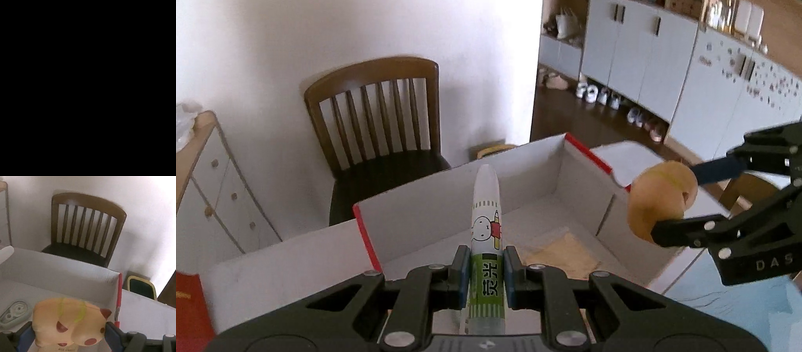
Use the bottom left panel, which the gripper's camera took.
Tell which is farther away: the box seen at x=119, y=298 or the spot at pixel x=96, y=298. the spot at pixel x=96, y=298
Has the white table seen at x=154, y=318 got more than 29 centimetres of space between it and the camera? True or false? true
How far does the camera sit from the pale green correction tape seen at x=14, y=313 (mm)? approximately 316 millimetres
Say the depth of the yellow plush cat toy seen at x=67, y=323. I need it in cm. approximately 12.4 centimetres
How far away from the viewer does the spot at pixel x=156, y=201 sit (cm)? approximately 90.3 centimetres
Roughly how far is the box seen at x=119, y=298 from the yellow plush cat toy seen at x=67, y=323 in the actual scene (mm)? approximately 174 millimetres
